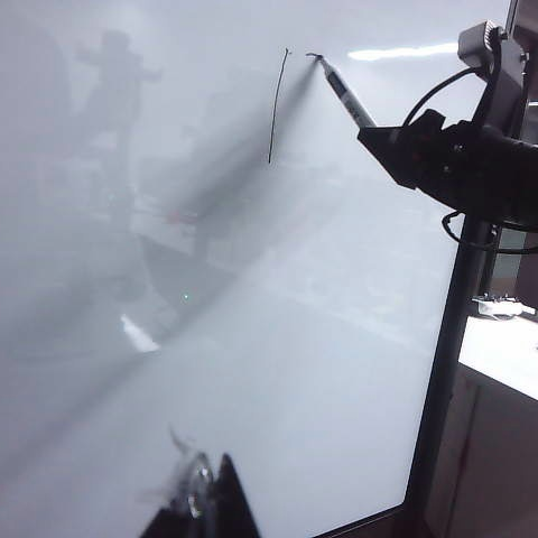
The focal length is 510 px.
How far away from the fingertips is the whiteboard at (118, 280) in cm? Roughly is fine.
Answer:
36 centimeters
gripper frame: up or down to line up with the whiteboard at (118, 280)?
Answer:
down
